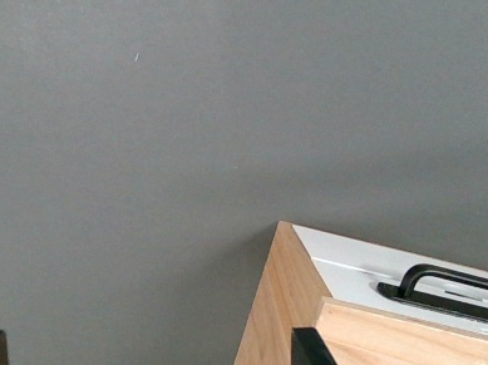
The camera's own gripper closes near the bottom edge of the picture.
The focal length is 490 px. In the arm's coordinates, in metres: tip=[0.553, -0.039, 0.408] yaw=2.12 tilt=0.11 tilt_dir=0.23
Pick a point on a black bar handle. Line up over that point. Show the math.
Black bar handle: at (484, 291)
Where the gripper would land: (185, 161)
Offset right in the image: about 0.277 m
Offset up in the image: about -0.101 m
Image right, in the arm's axes = (cos(yaw), sin(yaw)) = (cos(2.12), sin(2.12)) = (-0.522, 0.853)
Image up, in the arm's axes = (-sin(yaw), cos(yaw)) = (-0.853, -0.522)
Move = offset right * image right + offset up * image up = 0.277 * (-0.522, 0.853) + (-0.101) * (-0.853, -0.522) = (-0.058, 0.289) m
Goal = tip + move = (0.553, -0.039) + (-0.058, 0.289) = (0.495, 0.250) m
Length of the move = sqrt((-0.058)^2 + 0.289^2) = 0.295 m
Lined up to begin with (within 0.02 m)? 0.295 >= 0.02, so no
